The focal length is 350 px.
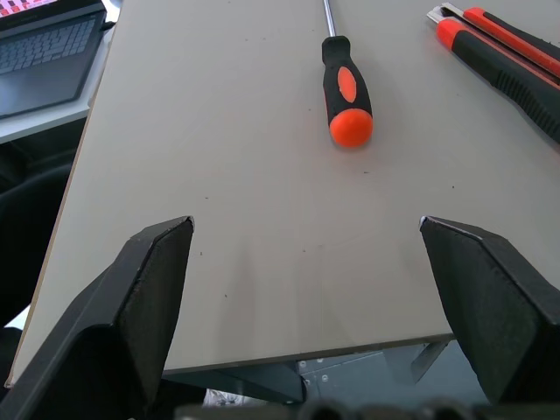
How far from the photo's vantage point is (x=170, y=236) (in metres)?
0.084

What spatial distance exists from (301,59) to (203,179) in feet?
0.355

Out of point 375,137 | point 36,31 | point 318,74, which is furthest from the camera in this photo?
point 36,31

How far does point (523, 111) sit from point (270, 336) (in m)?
0.167

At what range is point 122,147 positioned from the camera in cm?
22.9

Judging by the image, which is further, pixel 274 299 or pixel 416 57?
pixel 416 57

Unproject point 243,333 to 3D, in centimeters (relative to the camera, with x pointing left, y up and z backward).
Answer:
(1.6, -5.3, -15.0)

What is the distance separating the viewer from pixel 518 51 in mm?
183

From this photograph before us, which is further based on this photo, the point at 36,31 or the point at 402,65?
the point at 36,31

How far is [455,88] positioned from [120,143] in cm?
21.1

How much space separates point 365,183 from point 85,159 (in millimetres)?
185

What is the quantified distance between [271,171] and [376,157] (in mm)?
56

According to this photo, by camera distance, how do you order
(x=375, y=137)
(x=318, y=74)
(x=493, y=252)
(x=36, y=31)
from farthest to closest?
(x=36, y=31), (x=318, y=74), (x=375, y=137), (x=493, y=252)

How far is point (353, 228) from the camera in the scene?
0.163 meters

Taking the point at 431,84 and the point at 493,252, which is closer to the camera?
the point at 493,252

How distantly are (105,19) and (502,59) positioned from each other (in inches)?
28.99

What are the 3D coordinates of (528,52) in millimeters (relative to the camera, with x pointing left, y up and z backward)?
(-131, 84, -179)

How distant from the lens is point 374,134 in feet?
0.616

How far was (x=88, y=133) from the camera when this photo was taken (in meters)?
0.246

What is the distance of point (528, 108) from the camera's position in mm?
169

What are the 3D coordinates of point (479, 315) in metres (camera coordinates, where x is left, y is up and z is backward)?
(-0.044, -0.023, -0.075)

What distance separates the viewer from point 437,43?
21.4 centimetres

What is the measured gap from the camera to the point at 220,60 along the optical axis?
9.99 inches
